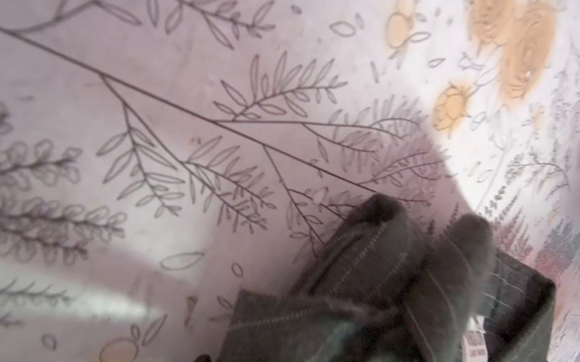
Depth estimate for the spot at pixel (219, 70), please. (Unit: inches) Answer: 3.0
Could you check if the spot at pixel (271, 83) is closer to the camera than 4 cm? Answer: no
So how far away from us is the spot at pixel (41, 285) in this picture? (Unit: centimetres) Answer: 7.3
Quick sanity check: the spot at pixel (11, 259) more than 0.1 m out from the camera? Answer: no
